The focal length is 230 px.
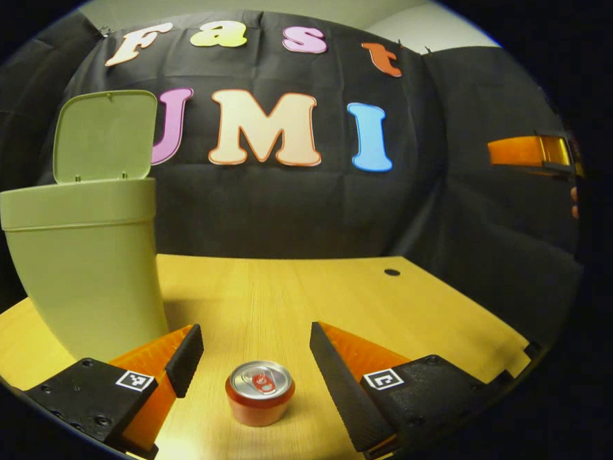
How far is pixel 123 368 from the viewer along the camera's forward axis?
0.185 ft

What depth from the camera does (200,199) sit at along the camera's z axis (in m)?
0.615

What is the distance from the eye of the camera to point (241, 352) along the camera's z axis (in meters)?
0.296

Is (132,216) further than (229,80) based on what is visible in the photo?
No

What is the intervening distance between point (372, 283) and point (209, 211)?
548 millimetres

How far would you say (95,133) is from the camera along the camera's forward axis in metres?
0.204

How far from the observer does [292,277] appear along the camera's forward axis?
60.1 centimetres

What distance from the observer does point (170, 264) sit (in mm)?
566

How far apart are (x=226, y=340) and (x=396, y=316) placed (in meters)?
0.364

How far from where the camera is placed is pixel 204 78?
50.2cm

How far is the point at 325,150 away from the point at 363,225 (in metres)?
0.310

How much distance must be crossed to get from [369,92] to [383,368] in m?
0.877

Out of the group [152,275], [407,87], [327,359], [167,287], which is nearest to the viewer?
[327,359]

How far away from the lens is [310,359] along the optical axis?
0.995 ft

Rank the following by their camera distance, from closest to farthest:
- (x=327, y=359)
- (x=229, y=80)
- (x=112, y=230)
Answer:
(x=327, y=359)
(x=112, y=230)
(x=229, y=80)

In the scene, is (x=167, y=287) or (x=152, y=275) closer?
(x=152, y=275)

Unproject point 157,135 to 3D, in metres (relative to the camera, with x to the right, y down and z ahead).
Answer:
(-0.441, -0.340, 0.512)

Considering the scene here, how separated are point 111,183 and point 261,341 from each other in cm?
34.7

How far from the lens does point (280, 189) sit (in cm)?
66.3

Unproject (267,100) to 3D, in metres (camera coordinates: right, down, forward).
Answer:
(-0.099, -0.461, 0.577)

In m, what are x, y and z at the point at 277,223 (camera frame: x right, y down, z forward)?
(-0.093, -0.023, 0.700)

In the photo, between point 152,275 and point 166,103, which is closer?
point 152,275

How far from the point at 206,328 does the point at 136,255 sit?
0.238 metres
